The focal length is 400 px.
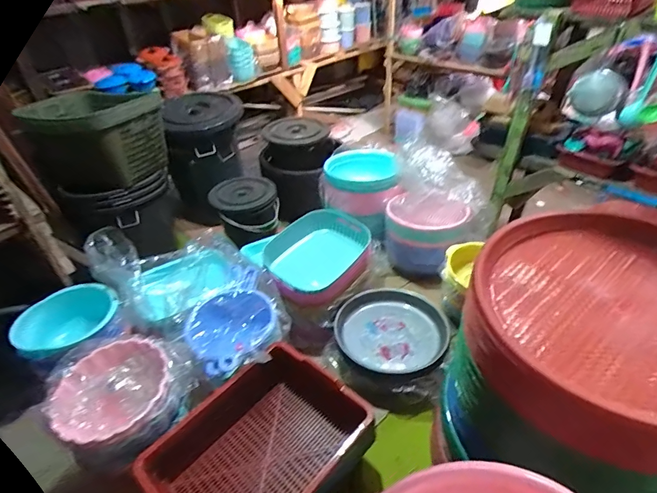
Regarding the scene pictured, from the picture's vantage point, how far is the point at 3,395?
5.174 ft

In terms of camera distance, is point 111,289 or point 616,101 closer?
point 111,289

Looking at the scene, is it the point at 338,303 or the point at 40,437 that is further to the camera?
the point at 40,437

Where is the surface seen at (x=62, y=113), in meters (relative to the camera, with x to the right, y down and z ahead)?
(-0.971, -0.487, 1.477)

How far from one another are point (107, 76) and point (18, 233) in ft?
3.43

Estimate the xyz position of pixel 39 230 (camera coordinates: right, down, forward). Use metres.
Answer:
(-0.973, -0.053, 1.359)

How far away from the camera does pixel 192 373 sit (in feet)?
2.93

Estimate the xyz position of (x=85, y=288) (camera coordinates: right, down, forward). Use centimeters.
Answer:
(-62.2, 10.8, 103.6)

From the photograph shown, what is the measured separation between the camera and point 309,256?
1.24 metres

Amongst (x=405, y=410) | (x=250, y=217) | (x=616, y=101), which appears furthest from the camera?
(x=250, y=217)

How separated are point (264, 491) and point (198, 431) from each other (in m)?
0.19

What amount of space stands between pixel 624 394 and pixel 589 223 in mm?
323

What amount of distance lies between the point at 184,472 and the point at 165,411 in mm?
132

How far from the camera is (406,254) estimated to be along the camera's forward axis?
1.32 metres

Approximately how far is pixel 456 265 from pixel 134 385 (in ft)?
2.77

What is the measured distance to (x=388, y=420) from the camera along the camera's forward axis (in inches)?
38.04

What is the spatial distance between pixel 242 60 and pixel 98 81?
3.071 ft

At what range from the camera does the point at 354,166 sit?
1.50 metres

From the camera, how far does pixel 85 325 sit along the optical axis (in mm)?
1058

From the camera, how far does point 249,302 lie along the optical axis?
39.84 inches

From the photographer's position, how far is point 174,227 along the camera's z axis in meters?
2.30

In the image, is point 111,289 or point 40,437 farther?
point 40,437

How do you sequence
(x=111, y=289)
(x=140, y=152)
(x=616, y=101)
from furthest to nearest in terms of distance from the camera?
1. (x=140, y=152)
2. (x=616, y=101)
3. (x=111, y=289)
